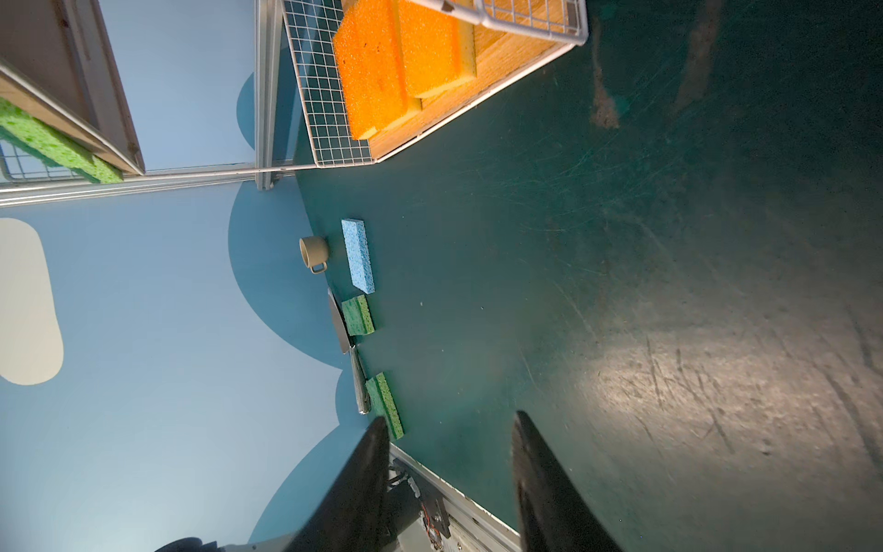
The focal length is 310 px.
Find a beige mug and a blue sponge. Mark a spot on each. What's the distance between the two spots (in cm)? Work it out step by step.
Beige mug: at (314, 246), depth ≈ 72.2 cm
Blue sponge: at (354, 227), depth ≈ 52.0 cm
Gap in the image plane ≈ 15.3 cm
Depth gap = 72.2 - 52.0 = 20.2 cm
Distance = √(gap in the image plane² + depth gap²) = √(15.3² + 20.2²) = 25.3 cm
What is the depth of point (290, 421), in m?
0.787
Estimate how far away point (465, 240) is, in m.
0.305
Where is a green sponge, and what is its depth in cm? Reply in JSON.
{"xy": [378, 388], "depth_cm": 60.8}
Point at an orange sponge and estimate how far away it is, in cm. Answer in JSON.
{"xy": [437, 37], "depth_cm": 23.0}
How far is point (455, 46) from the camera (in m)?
0.221
